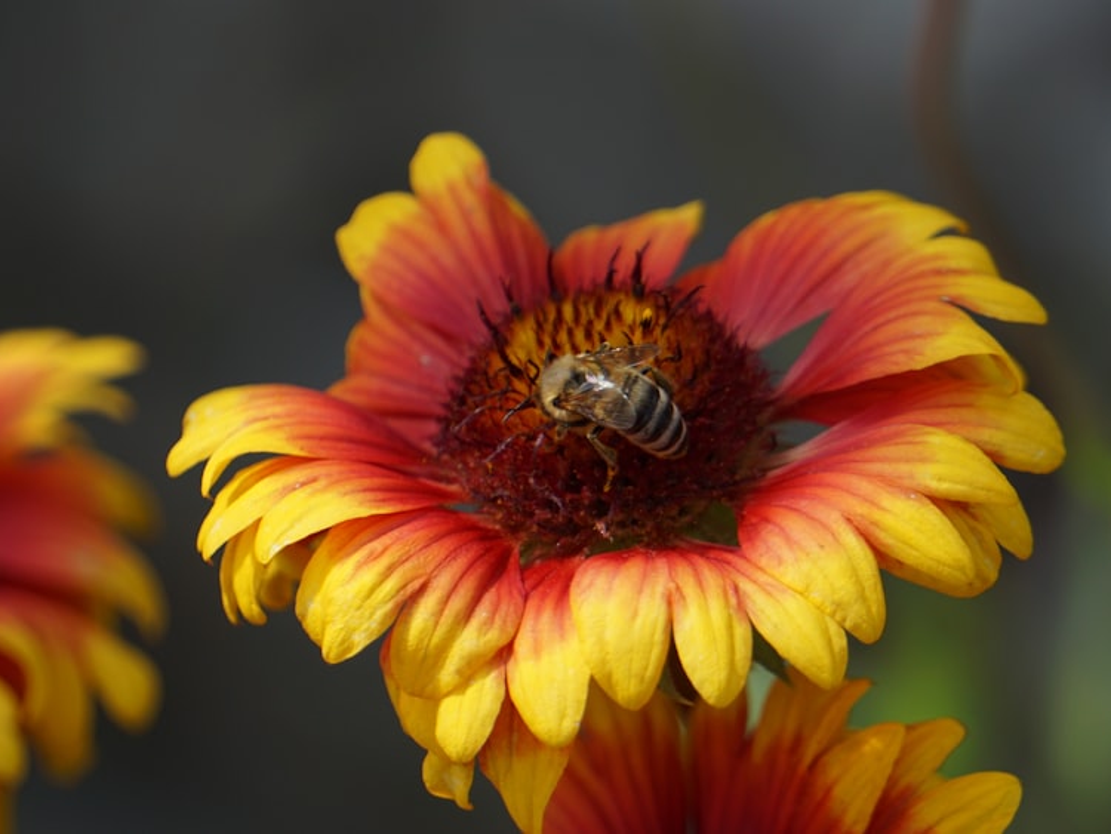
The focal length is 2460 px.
To grasp the flower center disc @ (563, 451), what opening width is needed?
The real-world width of the flower center disc @ (563, 451) is close to 1.0 inches.
How far away from the viewer does the flower petal @ (848, 262) sit?
Along the camera's viewing axis, the flower petal @ (848, 262) is 7.8 inches out.
What depth does the camera see the bee @ (614, 400) at?
Seen from the camera, the bee @ (614, 400) lies at a depth of 7.2 inches.
